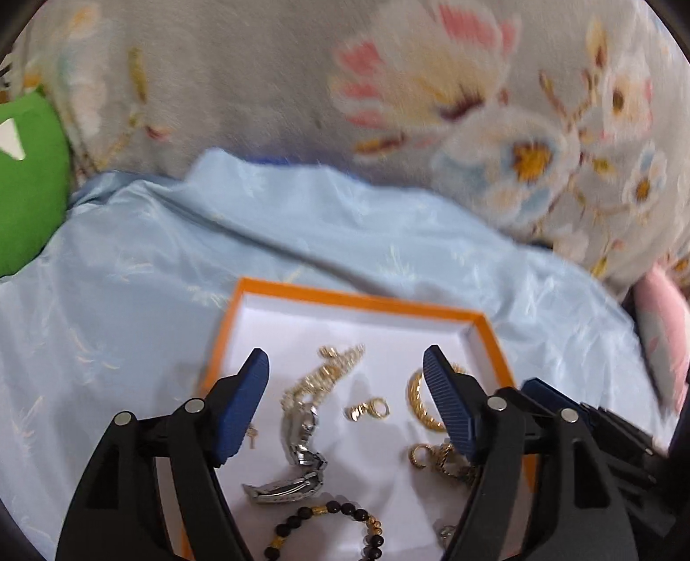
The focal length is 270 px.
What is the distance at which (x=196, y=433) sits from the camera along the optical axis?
0.060 m

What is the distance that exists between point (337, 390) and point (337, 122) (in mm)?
249

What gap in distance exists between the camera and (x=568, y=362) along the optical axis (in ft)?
0.744

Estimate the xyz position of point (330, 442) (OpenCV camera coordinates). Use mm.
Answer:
(-9, 96, 141)

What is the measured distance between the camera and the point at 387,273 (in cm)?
23.3

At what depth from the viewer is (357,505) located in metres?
0.113

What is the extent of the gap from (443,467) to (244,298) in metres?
0.181

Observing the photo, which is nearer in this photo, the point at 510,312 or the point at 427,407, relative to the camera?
the point at 427,407

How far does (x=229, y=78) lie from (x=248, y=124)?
0.059 meters

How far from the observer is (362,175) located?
0.296 meters

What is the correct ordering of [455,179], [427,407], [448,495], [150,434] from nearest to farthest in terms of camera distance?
[150,434]
[448,495]
[427,407]
[455,179]

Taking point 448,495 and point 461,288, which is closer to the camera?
point 448,495

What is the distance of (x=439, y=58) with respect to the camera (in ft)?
0.606

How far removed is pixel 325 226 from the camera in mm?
246

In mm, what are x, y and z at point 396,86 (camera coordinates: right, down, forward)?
(51, -190, 214)

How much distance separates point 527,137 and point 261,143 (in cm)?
31.1

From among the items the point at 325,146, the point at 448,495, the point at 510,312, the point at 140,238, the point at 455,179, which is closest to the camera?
the point at 448,495

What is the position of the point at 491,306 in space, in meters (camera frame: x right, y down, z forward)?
(0.153, 0.027, 0.254)

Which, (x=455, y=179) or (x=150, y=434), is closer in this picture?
(x=150, y=434)

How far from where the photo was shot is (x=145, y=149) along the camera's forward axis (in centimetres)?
23.4

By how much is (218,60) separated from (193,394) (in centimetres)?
28.9

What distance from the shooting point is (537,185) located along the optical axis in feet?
0.948

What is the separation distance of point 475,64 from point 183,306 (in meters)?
0.347
